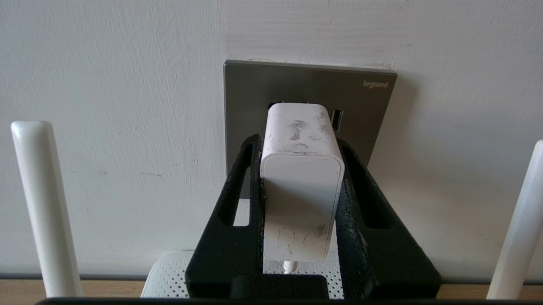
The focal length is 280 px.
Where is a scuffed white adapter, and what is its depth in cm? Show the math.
Location: (302, 169)
Edge pixels: (262, 181), (341, 184)
Span in the image = sqrt((341 - 262)**2 + (184 - 181)**2) = 79 px
Real span ~ 2.8 cm
Depth = focal length * real span / span in the image = 280 * 2.8 / 79 = 9.9 cm
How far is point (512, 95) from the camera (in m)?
0.163
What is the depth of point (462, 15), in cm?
13.9
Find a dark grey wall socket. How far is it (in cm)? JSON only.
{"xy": [263, 89], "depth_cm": 14.3}
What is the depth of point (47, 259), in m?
0.129
